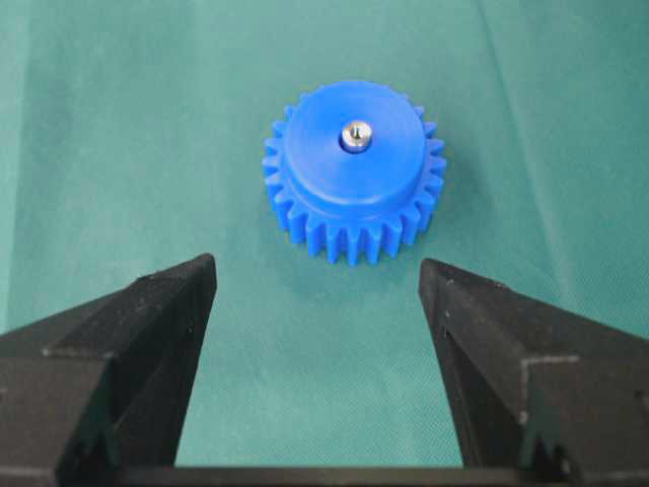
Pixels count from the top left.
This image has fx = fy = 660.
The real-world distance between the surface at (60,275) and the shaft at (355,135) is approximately 14.7 centimetres.
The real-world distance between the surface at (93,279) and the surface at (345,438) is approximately 13.2 centimetres.
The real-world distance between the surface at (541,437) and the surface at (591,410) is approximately 1.5 centimetres.
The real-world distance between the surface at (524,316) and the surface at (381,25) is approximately 26.8 centimetres.
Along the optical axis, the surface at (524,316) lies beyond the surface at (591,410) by 2.9 centimetres.
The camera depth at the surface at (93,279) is 29.7 centimetres.
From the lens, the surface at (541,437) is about 9.6 centimetres away.
